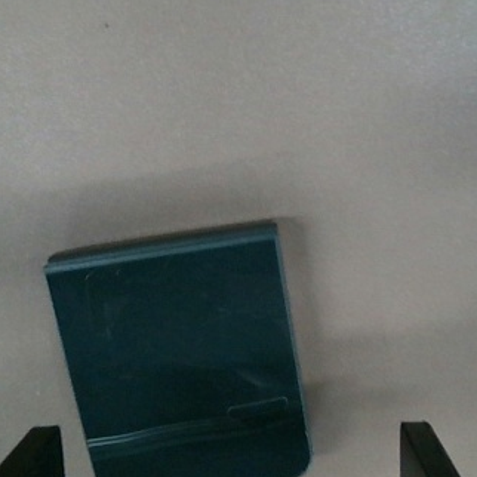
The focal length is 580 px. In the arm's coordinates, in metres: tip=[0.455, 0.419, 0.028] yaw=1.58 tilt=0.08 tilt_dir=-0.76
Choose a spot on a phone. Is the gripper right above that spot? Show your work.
Phone: at (185, 359)
Spot straight below the gripper: (235, 418)
Offset right in the picture: about -0.014 m
Offset up in the picture: about 0.020 m
Picture right, in the arm's axes = (cos(yaw), sin(yaw)) = (cos(1.58), sin(1.58)) = (-0.009, 1.000)
Picture up, in the arm's axes = (-sin(yaw), cos(yaw)) = (-1.000, -0.009)
Move = offset right * picture right + offset up * picture up = -0.014 * (-0.009, 1.000) + 0.020 * (-1.000, -0.009) = (-0.020, -0.014) m
Target = tip + move = (0.455, 0.419) + (-0.020, -0.014) = (0.435, 0.405) m
Distance to move = sqrt((-0.020)^2 + (-0.014)^2) = 0.024 m
Lined up (within 0.02 m)? 0.024 >= 0.02, so no
